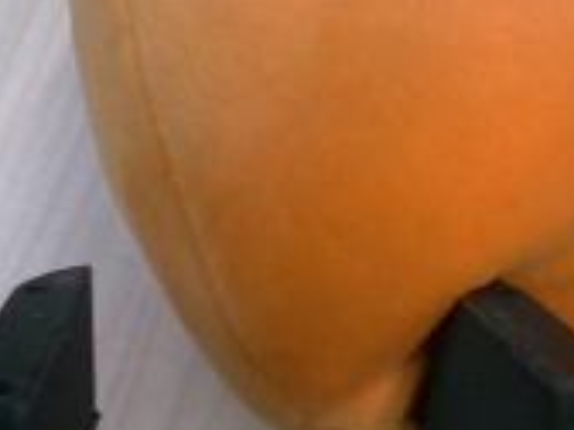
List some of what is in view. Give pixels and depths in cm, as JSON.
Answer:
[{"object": "orange plush", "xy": [500, 138], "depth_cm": 8.2}]

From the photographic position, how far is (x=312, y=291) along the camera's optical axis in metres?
0.08

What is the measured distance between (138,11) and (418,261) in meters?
0.04

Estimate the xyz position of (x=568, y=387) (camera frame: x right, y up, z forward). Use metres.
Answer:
(0.025, -0.016, 0.069)

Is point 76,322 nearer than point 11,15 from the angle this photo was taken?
Yes

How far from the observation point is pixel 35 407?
0.07 meters

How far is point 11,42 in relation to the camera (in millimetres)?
201

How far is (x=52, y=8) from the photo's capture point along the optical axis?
0.675 feet

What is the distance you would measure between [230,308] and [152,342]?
95 mm

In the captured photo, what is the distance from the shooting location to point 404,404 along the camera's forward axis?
0.09 meters

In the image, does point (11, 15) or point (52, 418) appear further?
point (11, 15)

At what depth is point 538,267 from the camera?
89mm

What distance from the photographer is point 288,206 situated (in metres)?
0.08

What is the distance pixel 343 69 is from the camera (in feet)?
0.26

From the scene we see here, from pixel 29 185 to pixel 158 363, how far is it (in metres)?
0.06

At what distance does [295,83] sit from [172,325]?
0.11 meters

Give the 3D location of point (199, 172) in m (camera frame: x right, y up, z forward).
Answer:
(-0.009, 0.004, 0.079)

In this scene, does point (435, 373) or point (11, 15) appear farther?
point (11, 15)
